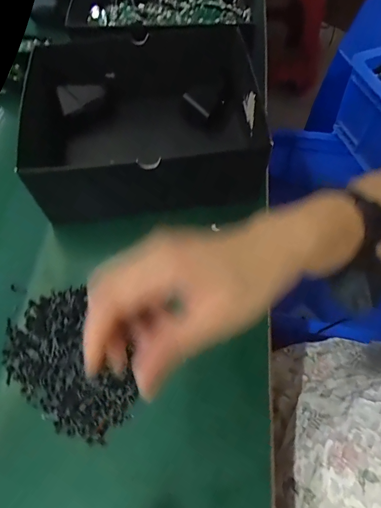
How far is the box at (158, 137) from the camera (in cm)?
41.4
